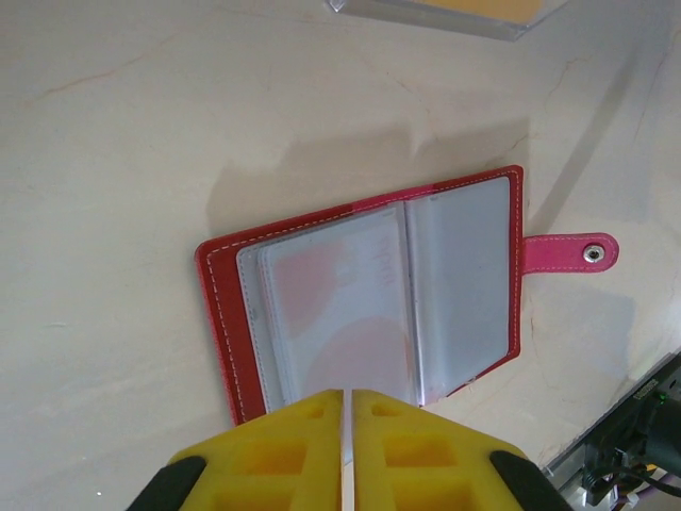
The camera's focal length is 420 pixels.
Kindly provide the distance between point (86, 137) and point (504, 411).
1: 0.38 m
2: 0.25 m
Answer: 2
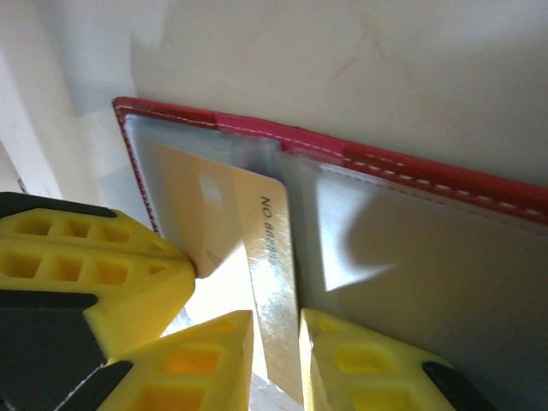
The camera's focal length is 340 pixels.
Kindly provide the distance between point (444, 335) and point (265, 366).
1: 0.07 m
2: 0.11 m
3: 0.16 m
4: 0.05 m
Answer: 1
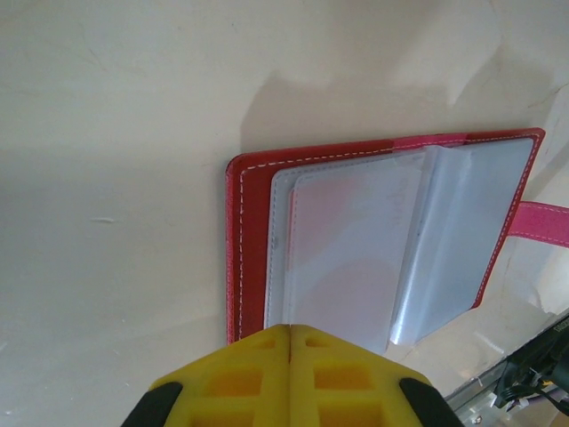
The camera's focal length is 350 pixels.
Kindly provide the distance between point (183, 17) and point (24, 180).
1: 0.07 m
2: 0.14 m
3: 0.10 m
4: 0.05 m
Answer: 4
